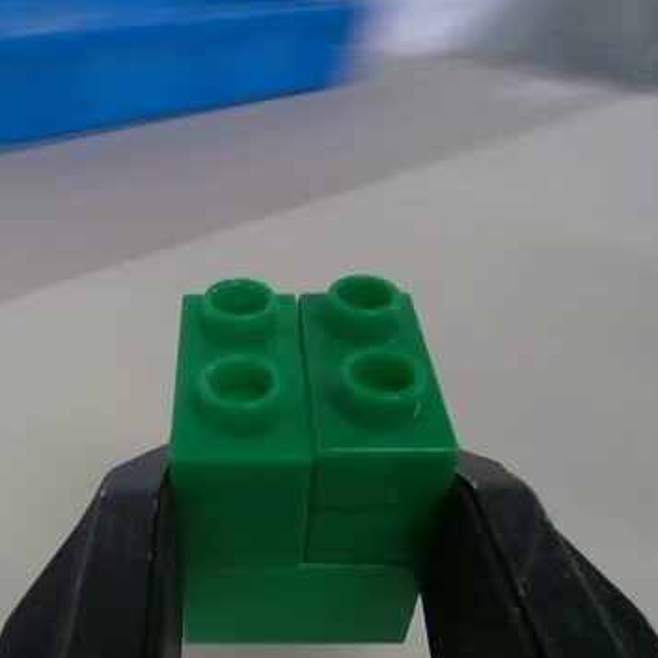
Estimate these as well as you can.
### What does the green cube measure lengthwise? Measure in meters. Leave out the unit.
0.047

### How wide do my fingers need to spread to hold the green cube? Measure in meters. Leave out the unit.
0.031

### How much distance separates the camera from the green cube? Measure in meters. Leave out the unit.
0.080

